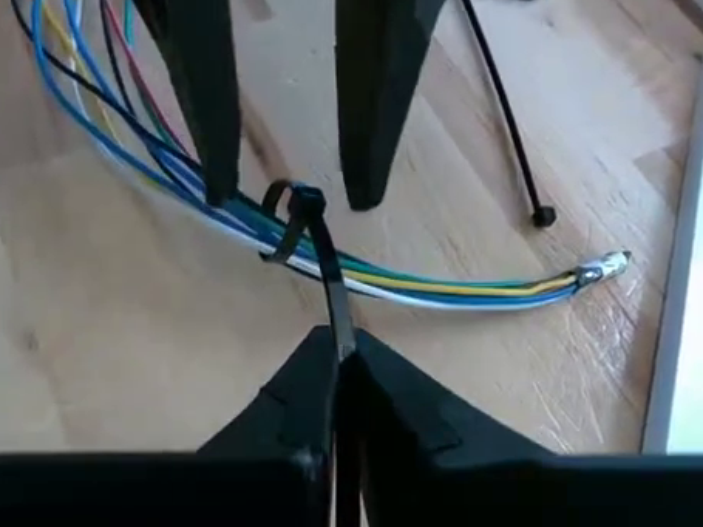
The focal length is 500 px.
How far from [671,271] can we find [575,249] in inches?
1.79

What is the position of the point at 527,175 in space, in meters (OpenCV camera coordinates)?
(0.075, -0.038, 0.226)

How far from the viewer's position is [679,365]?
192 millimetres

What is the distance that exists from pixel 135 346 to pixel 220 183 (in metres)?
0.071

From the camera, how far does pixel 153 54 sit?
195mm

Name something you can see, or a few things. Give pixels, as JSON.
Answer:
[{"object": "cables", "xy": [135, 156]}]

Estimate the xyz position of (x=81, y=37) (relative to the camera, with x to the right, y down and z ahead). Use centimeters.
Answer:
(-10.7, -8.9, 18.7)

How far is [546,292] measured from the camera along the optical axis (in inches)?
7.84

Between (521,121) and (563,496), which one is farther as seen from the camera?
(521,121)

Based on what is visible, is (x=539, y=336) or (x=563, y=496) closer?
(x=563, y=496)

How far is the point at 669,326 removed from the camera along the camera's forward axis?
208mm

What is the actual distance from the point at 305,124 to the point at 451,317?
3.76 inches

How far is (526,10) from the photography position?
0.950 feet

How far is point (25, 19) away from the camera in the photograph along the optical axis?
18.3 centimetres

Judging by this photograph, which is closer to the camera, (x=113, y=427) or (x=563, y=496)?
(x=563, y=496)

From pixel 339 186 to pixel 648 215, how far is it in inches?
5.78

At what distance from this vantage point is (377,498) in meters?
0.078

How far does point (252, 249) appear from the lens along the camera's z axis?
171mm
